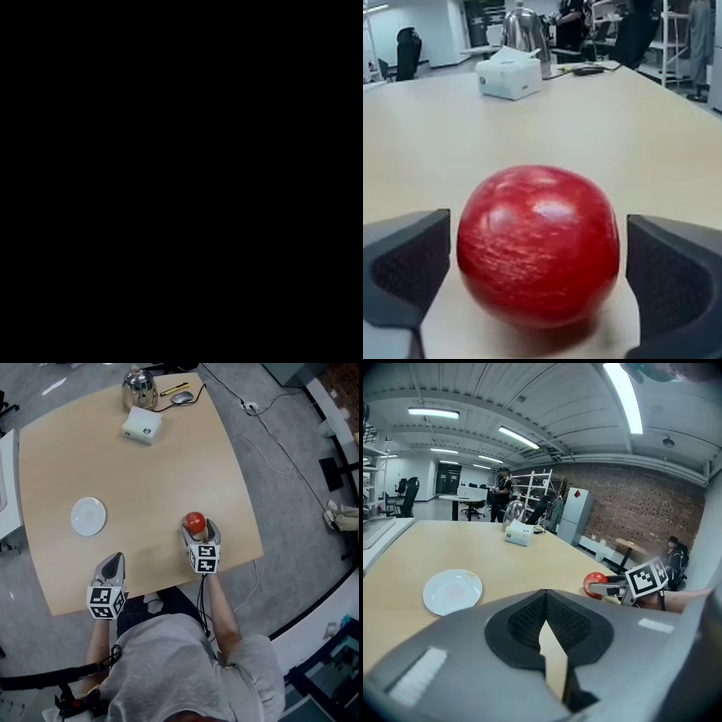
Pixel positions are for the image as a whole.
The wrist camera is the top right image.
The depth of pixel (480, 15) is 12 ft.
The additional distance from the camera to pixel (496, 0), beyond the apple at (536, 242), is 12 ft.
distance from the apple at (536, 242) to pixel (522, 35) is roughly 2 ft
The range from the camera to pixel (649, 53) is 10 ft.
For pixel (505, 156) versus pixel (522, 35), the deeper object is pixel (522, 35).
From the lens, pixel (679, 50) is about 7 ft away.
